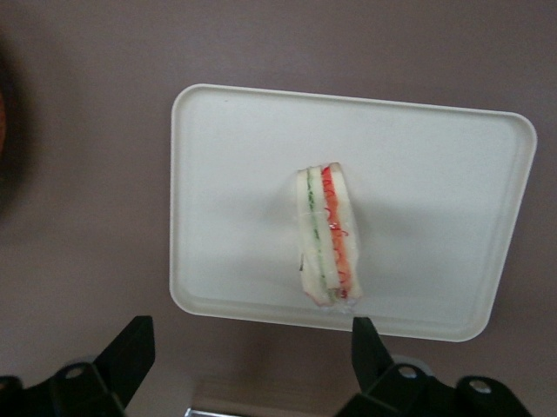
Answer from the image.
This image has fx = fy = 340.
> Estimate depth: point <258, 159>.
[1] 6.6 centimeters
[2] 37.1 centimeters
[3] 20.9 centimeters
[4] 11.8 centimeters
[2] 37.1 centimeters
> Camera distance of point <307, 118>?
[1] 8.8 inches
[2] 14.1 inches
[2] 14.1 inches
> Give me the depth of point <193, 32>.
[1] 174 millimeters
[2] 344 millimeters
[2] 344 millimeters
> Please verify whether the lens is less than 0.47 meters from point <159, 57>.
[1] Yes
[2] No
[1] Yes
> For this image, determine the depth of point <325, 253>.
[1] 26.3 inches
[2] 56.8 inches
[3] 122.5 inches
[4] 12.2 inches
[4] 12.2 inches
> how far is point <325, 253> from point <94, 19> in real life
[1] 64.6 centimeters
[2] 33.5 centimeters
[2] 33.5 centimeters
